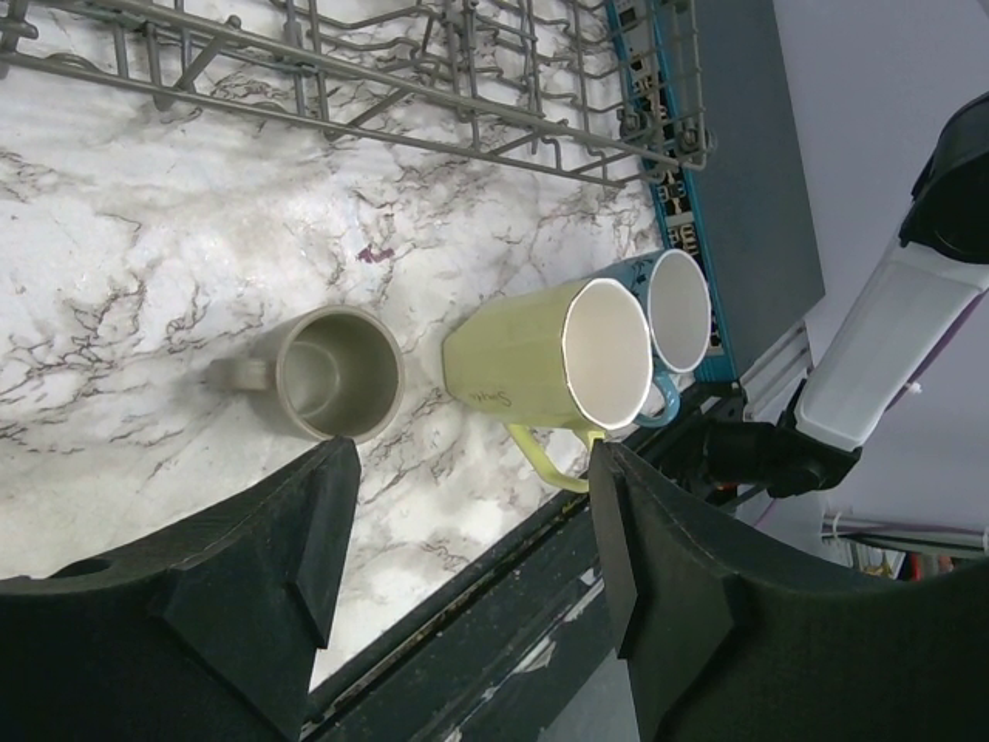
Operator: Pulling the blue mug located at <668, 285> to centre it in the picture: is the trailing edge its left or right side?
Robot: right
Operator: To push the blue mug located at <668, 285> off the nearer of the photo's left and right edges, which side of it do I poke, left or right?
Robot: left
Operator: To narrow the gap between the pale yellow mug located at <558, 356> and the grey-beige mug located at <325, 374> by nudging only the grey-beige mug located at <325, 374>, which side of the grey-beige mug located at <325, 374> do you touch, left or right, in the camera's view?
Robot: left
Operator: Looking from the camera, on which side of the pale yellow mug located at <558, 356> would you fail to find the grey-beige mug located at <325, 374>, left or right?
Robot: right
